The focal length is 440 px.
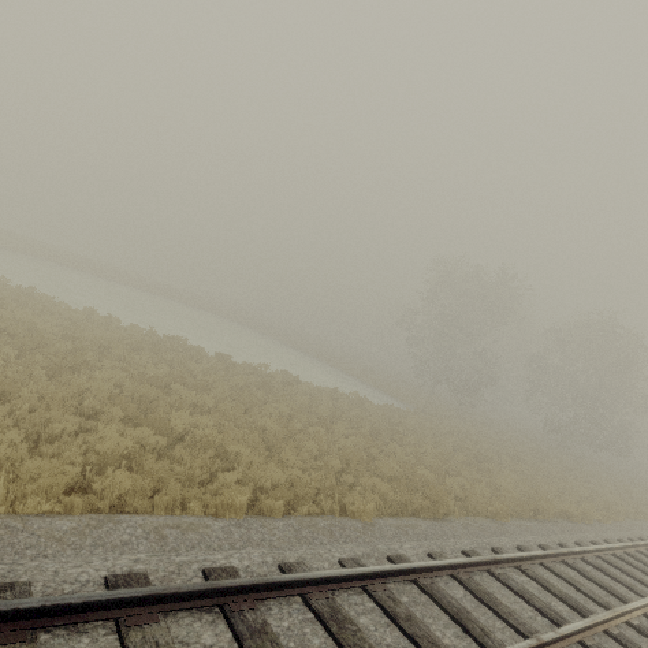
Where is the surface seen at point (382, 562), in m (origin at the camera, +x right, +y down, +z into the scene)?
(0.88, 3.68, 6.90)

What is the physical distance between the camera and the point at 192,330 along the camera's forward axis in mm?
31281

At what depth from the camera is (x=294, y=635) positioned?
15.4 feet

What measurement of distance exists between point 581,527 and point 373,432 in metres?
7.25

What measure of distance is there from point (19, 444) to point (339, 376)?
2902cm

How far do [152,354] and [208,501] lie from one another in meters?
9.92

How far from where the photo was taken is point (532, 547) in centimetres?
1026

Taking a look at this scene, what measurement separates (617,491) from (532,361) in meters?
15.1

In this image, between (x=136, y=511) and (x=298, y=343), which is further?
(x=298, y=343)

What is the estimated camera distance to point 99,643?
370 centimetres

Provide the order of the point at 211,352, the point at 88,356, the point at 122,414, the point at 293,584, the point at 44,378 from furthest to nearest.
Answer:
1. the point at 211,352
2. the point at 88,356
3. the point at 44,378
4. the point at 122,414
5. the point at 293,584

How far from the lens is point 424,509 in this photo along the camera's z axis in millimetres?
10756

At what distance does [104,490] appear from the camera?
22.2 ft

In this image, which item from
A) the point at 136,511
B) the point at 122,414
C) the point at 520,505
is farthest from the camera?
the point at 520,505

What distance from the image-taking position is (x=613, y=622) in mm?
7791

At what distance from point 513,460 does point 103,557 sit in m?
21.6

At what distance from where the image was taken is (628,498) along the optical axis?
2419 centimetres

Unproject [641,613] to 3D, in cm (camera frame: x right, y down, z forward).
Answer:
(605, 551, 872)

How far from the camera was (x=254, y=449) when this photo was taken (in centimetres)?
1066

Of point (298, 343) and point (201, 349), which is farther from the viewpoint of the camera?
point (298, 343)

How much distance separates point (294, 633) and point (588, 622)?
5183 millimetres

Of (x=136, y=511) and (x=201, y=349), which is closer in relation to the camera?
(x=136, y=511)
